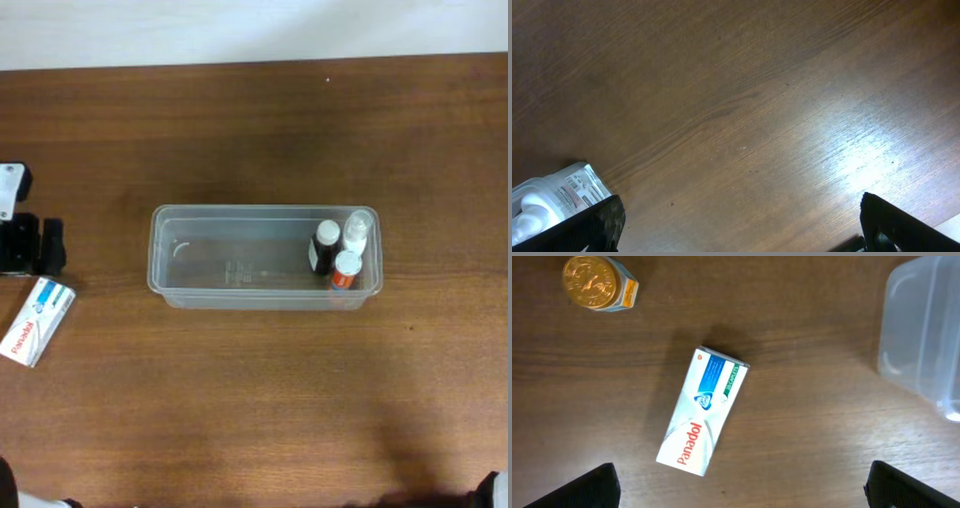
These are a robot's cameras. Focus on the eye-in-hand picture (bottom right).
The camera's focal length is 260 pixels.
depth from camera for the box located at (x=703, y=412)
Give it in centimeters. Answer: Roughly 24.2 cm
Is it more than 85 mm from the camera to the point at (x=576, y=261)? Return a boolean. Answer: True
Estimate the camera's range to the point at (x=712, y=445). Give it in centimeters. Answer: Roughly 25.4 cm
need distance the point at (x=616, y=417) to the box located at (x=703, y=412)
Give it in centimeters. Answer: Roughly 10.0 cm
